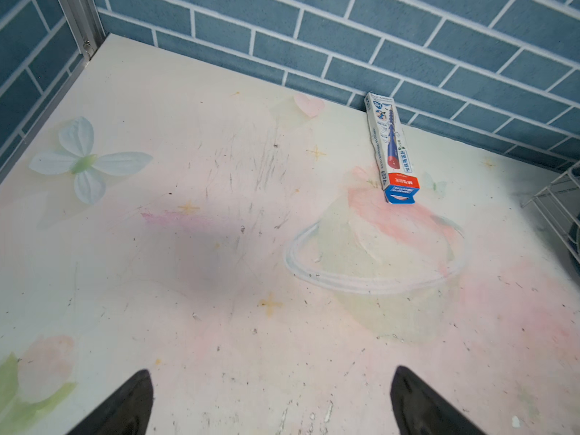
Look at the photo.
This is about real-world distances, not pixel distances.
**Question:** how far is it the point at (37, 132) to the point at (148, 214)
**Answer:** 0.165 metres

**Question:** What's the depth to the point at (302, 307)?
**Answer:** 0.256 metres

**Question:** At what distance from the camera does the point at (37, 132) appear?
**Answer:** 0.269 metres

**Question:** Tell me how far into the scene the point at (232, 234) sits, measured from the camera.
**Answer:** 0.273 metres

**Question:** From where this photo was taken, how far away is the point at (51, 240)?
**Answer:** 0.217 metres

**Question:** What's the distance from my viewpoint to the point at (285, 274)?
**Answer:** 0.268 metres

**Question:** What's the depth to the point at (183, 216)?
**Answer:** 0.267 metres

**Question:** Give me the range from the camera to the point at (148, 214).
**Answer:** 0.257 metres

